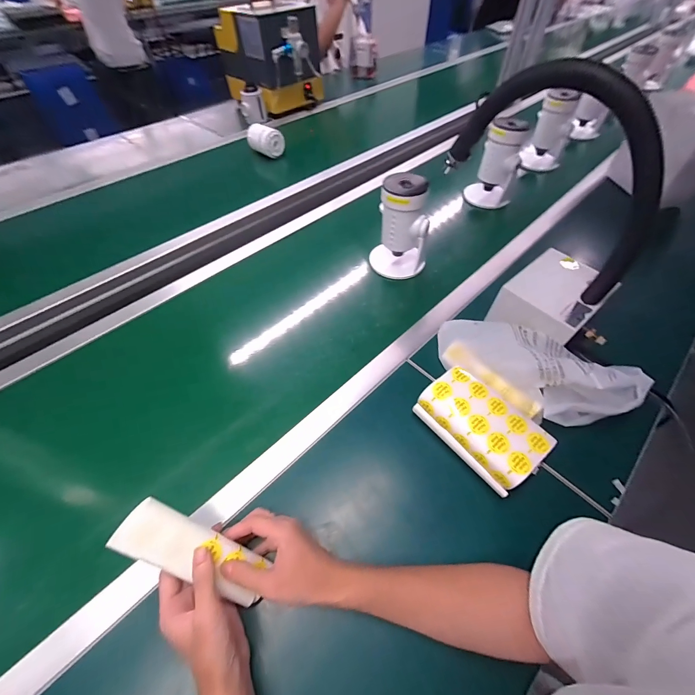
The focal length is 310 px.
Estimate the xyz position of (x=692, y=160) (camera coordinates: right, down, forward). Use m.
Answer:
(0.777, -0.420, 0.706)

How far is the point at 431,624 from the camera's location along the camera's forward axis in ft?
1.048

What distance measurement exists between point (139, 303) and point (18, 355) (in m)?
0.244

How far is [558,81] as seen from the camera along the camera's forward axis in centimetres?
37.5

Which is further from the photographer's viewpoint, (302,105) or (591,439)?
(302,105)

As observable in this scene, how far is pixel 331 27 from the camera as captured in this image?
4.318ft

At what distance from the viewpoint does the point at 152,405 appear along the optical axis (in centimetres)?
121.4

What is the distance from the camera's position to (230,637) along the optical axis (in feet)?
0.980

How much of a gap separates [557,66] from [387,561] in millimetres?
635

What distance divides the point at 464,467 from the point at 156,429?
120.9cm

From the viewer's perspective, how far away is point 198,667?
28.4 centimetres

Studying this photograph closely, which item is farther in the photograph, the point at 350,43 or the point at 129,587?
the point at 350,43

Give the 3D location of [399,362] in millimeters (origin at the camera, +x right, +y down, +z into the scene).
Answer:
(93, 27, 558)

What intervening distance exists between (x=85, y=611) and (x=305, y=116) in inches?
58.16

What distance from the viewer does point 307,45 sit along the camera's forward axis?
1030 mm

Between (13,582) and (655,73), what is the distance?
2589mm

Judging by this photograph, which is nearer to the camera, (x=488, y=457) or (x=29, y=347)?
(x=488, y=457)

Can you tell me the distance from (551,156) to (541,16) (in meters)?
0.445

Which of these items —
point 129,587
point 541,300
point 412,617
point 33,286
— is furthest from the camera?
point 33,286

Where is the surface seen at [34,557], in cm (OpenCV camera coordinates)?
(-102.2, 68.6, 102.2)

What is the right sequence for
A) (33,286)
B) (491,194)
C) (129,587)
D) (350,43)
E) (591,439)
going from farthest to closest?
(350,43) → (33,286) → (491,194) → (591,439) → (129,587)

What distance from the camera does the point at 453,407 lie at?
1.441ft

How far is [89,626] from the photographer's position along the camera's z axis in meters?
0.367
